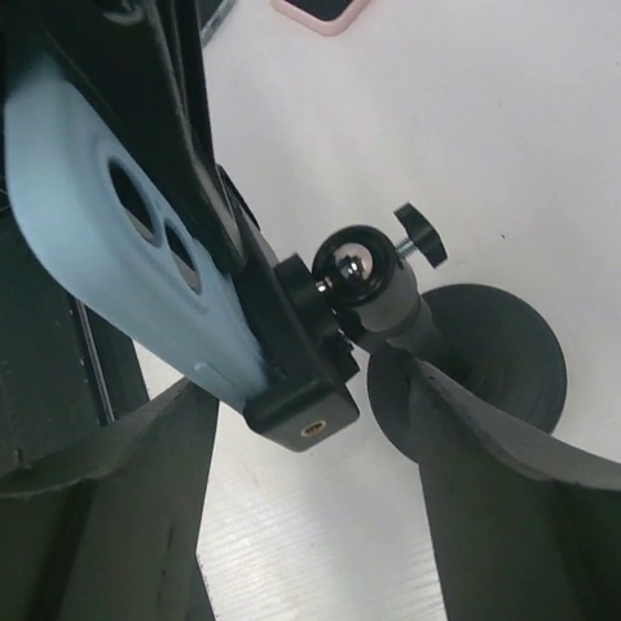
Laterally, the pink-edged phone lies away from the gripper tips by 0.010 m to the right.
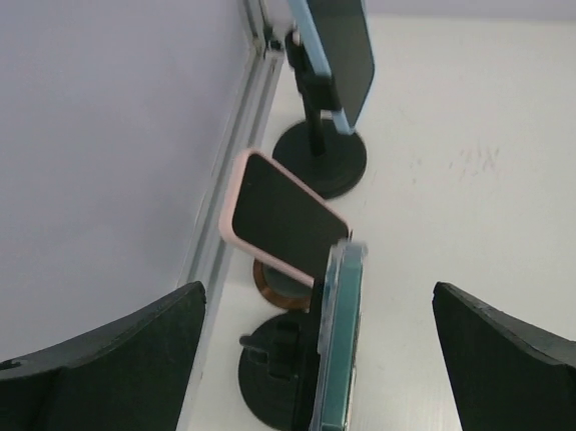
Laterally, the phone stand at pixel (328, 159) lies away from the gripper tips by 0.007 m to the right.
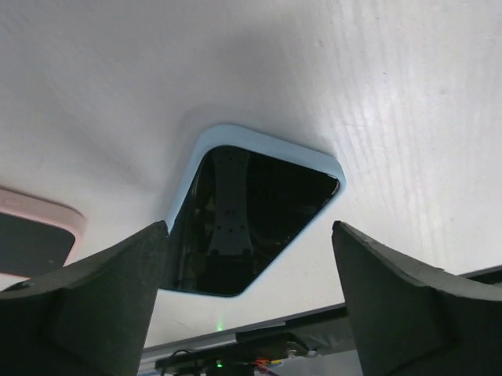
Laterally, the pink-edged phone lies away from the gripper tips by 0.113 m to the left.
